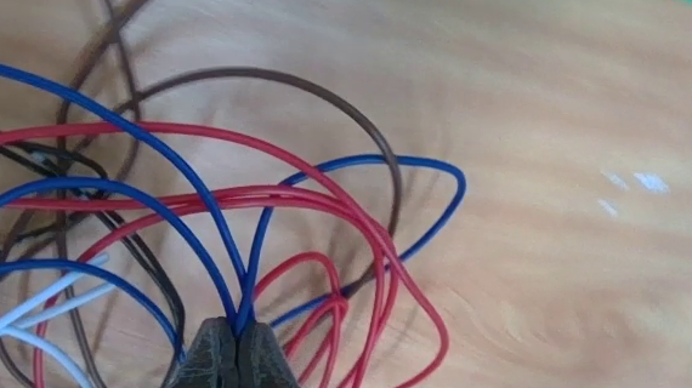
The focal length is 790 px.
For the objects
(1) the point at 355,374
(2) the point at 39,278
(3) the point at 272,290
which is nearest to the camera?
(2) the point at 39,278

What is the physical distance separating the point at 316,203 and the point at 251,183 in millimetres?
15

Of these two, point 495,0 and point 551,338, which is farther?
point 551,338

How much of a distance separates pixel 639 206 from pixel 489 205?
0.050 metres

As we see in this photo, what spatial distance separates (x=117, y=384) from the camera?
0.597ft

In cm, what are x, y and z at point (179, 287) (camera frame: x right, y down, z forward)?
(-3.9, 2.2, 17.7)

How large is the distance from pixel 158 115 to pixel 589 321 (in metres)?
0.149

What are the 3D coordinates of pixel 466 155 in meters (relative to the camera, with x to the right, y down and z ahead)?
(0.028, -0.009, 0.195)

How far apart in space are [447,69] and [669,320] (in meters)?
0.129

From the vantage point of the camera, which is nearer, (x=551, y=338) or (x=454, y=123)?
(x=454, y=123)

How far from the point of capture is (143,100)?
0.154 metres

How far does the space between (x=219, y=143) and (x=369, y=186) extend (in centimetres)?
4.0

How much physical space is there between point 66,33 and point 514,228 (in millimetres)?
124

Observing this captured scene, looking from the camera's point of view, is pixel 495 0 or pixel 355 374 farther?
pixel 355 374

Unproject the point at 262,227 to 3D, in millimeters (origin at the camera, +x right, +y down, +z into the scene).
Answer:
(-19, 8, 176)

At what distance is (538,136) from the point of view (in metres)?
0.201

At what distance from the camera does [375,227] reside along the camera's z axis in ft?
0.610

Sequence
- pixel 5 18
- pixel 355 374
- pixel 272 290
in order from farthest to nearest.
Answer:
pixel 355 374, pixel 272 290, pixel 5 18

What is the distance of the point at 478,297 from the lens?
0.219 metres

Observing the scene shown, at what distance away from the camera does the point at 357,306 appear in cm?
20.2

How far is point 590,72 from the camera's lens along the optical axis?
199 mm

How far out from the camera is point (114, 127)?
150 millimetres

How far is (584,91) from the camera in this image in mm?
201
